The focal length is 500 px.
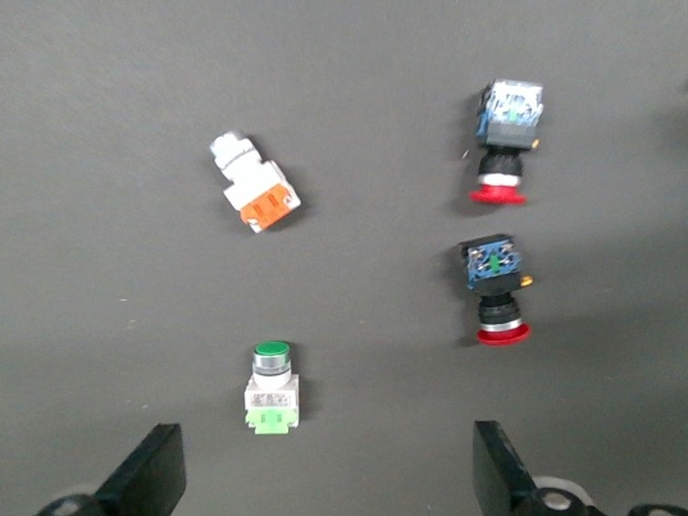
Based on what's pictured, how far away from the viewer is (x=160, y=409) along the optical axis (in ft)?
1.290

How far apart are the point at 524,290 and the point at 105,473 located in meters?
0.366

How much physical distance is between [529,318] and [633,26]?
219mm

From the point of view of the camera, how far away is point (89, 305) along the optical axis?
37.5cm

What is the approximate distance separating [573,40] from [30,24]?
0.366m

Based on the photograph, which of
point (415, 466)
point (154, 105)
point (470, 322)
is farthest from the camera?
point (415, 466)

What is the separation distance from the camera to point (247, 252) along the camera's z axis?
36.8 cm

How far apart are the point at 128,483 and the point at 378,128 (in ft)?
0.934

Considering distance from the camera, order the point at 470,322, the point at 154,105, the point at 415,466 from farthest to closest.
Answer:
the point at 415,466
the point at 470,322
the point at 154,105

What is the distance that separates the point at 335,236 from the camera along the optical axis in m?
0.366

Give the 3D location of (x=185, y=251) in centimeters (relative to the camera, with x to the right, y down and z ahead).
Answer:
(-11.6, -0.5, 36.8)

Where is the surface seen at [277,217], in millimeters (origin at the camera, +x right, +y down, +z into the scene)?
(-44, -27, 336)

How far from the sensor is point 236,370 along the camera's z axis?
38.7 centimetres

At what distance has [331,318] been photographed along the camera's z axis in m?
0.379

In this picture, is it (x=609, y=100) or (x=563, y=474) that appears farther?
(x=563, y=474)

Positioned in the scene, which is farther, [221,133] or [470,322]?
[470,322]

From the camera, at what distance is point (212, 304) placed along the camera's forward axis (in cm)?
37.6

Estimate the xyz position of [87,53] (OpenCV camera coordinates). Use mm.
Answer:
(-172, -137, 339)

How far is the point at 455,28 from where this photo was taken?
13.28 inches

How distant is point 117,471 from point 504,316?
28.7 centimetres

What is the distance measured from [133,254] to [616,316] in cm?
37.2

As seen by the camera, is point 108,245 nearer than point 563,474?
Yes

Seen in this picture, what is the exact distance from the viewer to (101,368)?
0.385m
